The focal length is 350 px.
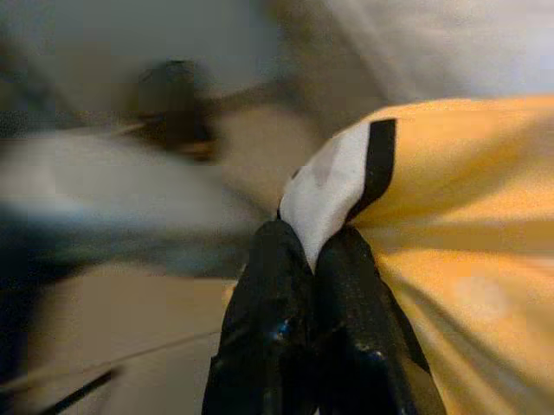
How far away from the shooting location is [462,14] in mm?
299

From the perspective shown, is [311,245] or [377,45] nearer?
[311,245]

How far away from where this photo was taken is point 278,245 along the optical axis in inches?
2.90

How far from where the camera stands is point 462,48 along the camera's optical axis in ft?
0.950

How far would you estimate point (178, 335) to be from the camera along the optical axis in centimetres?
83.0

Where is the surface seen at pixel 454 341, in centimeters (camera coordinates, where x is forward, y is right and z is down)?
(8.0, 4.1, 3.1)

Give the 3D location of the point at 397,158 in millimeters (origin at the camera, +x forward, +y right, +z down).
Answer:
(75, 26, -10)

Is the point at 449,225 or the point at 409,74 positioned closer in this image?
the point at 449,225

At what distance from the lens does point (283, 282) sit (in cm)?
6.4

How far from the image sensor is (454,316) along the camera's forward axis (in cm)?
7.9

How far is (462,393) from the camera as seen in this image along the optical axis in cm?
7.9

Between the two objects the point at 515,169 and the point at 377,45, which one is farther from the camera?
the point at 377,45

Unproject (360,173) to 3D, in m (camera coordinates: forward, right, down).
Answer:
(0.073, 0.017, -0.007)

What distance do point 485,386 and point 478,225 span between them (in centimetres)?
3.6

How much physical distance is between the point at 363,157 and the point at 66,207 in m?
0.199

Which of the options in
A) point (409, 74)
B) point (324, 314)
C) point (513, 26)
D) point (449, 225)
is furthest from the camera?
point (409, 74)

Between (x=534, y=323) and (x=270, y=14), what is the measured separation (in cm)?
99.5

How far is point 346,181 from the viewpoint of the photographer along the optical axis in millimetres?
74

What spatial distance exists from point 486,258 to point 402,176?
0.105 ft

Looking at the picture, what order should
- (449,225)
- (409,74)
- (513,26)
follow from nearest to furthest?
(449,225) → (513,26) → (409,74)

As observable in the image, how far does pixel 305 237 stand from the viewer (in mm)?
76

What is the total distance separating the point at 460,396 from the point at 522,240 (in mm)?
39

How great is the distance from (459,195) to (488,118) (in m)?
0.019
